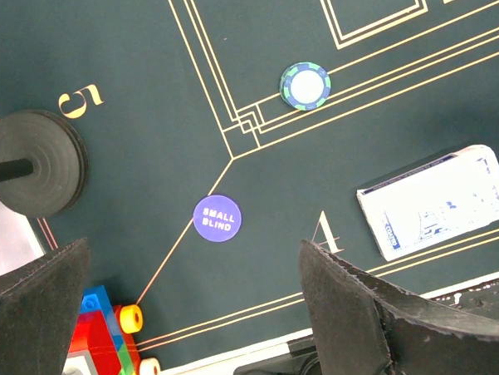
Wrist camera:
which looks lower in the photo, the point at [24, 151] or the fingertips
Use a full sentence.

In the photo, the fingertips appear lower than the point at [24, 151].

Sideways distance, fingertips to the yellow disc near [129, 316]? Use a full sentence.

The horizontal offset in the image from the tool tip to the yellow disc near [129, 316] is 8 centimeters left.

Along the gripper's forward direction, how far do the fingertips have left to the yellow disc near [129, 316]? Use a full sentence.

In the pointing direction, the distance still to close between the jaws and the yellow disc near [129, 316] is 6 centimeters.

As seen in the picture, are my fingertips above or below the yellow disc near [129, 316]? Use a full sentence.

The fingertips appear above the yellow disc near [129, 316] in the picture.

